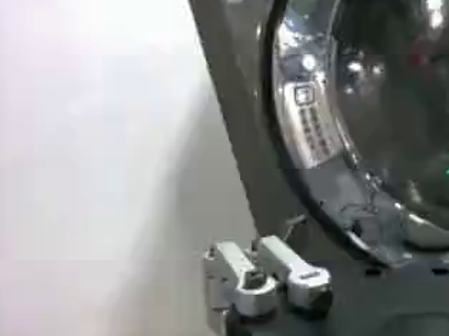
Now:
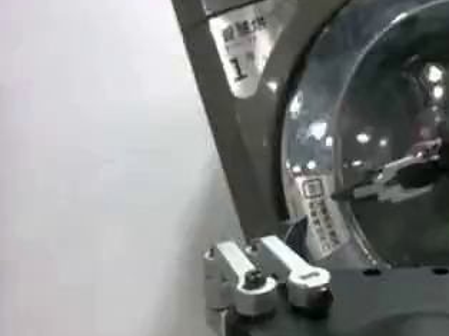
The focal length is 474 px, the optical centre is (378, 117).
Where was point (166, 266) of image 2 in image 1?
[153, 193]
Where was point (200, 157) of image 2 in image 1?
[189, 86]
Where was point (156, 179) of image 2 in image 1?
[143, 106]
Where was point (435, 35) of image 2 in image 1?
out of view
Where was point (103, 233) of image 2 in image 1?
[89, 158]
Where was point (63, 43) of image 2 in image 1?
out of view
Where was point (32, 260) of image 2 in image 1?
[17, 182]
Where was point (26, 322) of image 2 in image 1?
[13, 241]
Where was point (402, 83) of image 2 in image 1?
out of view
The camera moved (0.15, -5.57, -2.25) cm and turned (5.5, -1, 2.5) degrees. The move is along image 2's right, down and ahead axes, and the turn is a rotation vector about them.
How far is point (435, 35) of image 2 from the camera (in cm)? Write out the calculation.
In image 1: out of view, so can't triangulate
Estimated depth ≈ 69.8 cm
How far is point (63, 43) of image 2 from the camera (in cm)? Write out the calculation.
In image 1: out of view, so can't triangulate
Estimated depth ≈ 145.3 cm
